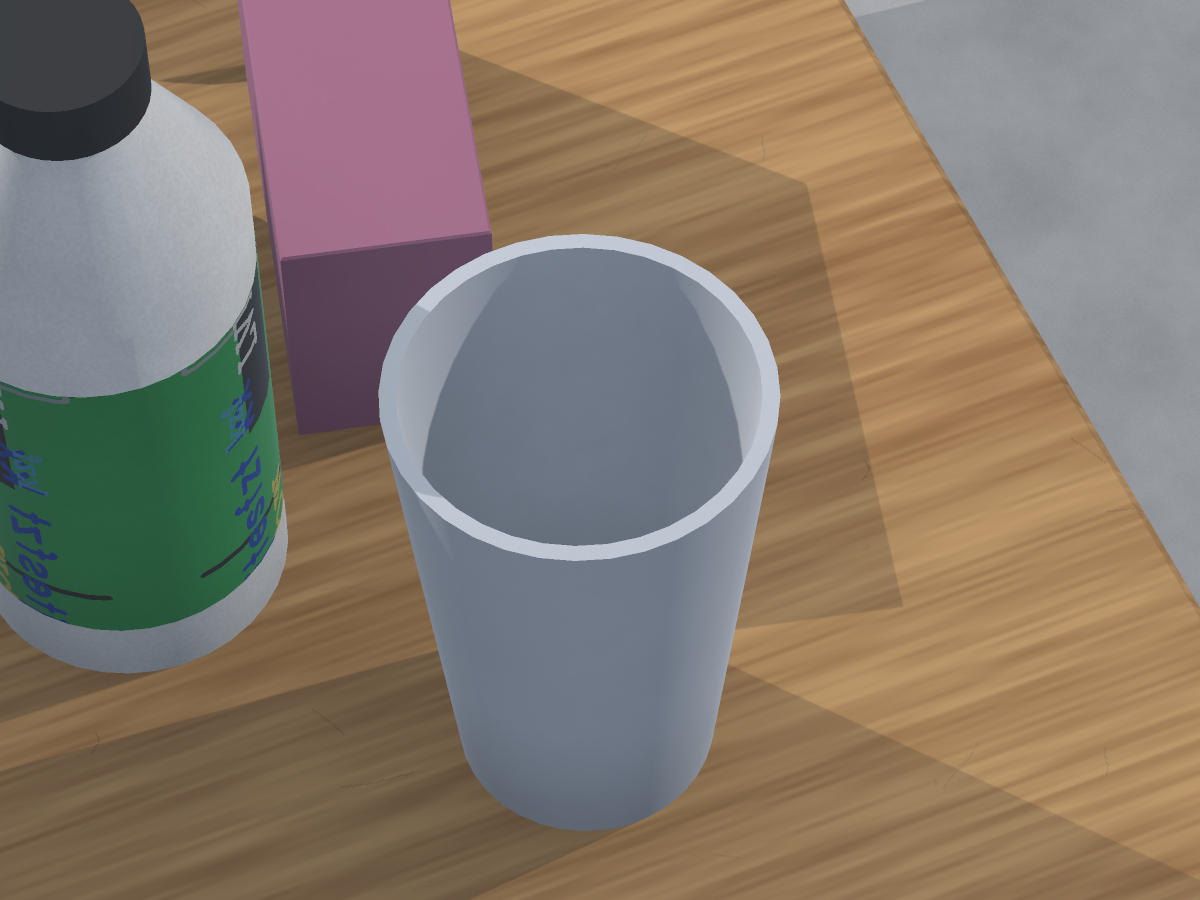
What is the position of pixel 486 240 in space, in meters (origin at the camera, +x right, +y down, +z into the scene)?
(-0.021, -0.039, 0.902)

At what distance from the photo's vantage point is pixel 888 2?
2.139m

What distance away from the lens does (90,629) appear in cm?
90.2

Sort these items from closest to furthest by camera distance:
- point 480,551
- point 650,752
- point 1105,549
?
point 480,551 < point 650,752 < point 1105,549

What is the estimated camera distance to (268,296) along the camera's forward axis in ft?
3.163

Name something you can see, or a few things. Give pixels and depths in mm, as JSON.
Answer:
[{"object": "block", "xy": [359, 182], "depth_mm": 908}]

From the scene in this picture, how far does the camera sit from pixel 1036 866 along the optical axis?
0.887m

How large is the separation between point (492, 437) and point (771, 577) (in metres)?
0.082

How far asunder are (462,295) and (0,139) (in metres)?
0.085

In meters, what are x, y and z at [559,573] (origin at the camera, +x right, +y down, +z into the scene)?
(-0.007, 0.021, 0.805)

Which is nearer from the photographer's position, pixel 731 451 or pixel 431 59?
pixel 731 451

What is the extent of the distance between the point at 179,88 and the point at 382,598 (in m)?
0.134

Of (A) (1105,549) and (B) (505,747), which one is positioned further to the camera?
(A) (1105,549)

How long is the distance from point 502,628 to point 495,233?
0.162 metres

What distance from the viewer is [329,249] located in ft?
2.949

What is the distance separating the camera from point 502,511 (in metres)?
0.884

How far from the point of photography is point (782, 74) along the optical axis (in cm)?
99.6

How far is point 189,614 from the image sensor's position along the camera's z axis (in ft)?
2.959
